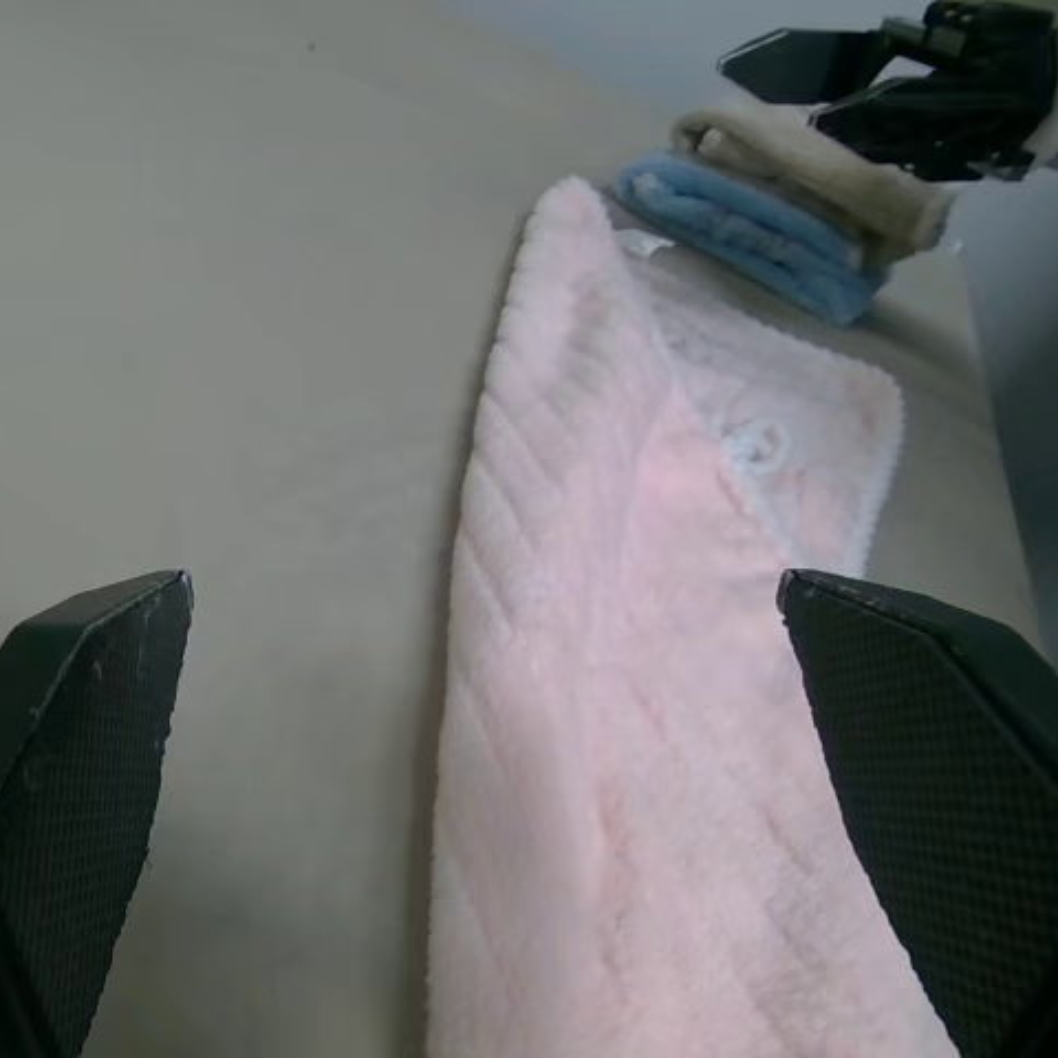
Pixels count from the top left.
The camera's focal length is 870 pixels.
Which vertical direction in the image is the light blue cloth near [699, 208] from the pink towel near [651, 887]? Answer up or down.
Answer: up
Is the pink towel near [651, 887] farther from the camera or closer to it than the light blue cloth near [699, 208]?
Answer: closer
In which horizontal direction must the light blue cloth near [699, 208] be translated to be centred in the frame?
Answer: left
